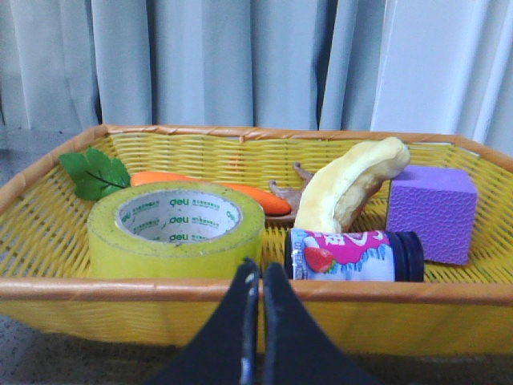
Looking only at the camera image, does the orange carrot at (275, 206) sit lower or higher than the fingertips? higher
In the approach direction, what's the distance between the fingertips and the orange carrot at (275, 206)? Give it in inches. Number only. 8.7
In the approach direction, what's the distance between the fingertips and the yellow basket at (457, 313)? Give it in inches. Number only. 1.7
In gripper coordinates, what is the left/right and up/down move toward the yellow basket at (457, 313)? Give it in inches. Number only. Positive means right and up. 3.4, -1.7
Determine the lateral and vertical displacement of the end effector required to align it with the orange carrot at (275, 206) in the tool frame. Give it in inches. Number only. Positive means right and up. 0.7, -2.8
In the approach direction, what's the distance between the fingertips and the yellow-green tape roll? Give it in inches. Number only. 6.8
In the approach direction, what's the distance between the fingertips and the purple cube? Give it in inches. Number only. 6.7
